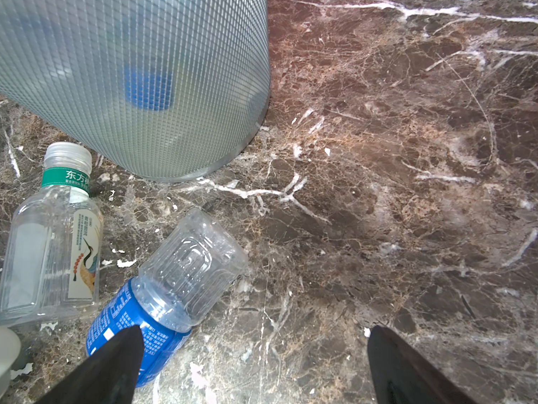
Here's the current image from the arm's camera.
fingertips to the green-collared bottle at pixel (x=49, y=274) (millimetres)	192
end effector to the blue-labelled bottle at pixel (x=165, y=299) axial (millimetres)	63
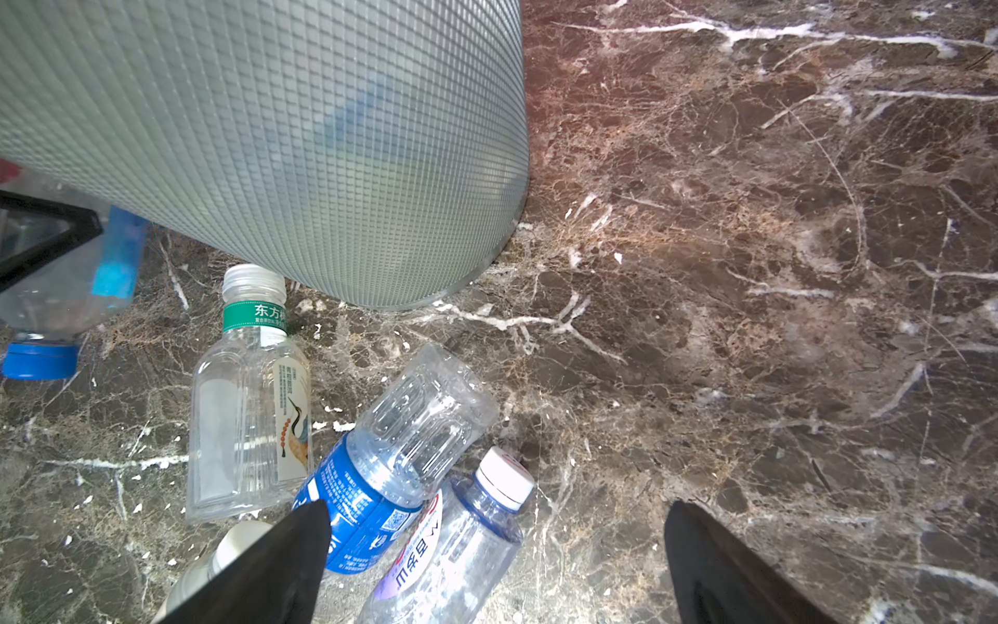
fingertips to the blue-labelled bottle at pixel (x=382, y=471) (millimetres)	113
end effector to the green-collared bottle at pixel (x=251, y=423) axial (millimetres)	109
